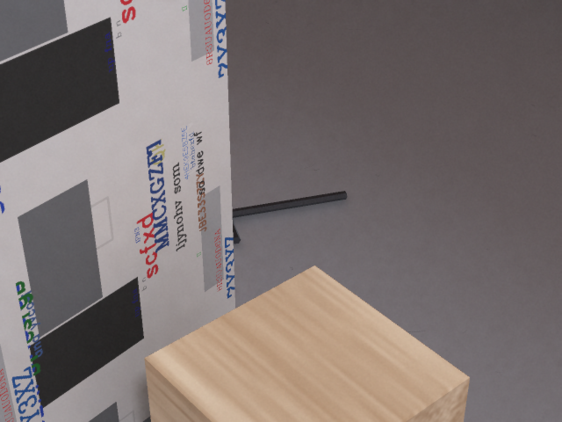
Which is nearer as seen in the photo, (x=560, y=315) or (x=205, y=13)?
(x=205, y=13)

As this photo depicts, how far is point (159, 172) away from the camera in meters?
0.276

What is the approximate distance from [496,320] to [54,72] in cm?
18.5

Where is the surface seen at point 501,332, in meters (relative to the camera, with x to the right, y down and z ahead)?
(0.074, 0.041, 0.349)

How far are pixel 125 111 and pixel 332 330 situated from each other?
76 mm

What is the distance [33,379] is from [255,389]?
0.061 metres

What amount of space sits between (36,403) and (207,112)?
8.9cm

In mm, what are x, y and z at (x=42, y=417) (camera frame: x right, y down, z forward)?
(-64, 55, 279)

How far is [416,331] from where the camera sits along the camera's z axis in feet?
1.145

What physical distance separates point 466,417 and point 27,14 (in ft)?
0.589

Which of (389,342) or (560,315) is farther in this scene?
(560,315)

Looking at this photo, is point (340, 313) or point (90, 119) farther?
point (340, 313)

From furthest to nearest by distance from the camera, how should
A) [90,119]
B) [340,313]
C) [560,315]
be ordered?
[560,315]
[340,313]
[90,119]

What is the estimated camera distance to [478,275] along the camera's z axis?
1.223ft

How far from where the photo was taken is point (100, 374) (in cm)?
29.1

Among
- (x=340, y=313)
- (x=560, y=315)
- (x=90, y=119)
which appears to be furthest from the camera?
(x=560, y=315)

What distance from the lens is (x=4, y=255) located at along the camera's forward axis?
0.803 feet

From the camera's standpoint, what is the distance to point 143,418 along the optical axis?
31.5 centimetres

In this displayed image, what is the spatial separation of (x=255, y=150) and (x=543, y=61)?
0.159m

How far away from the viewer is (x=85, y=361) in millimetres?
283

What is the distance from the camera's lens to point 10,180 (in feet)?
0.778

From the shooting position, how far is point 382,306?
35.9cm

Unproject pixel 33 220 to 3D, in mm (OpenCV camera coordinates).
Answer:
(-59, 2, 247)
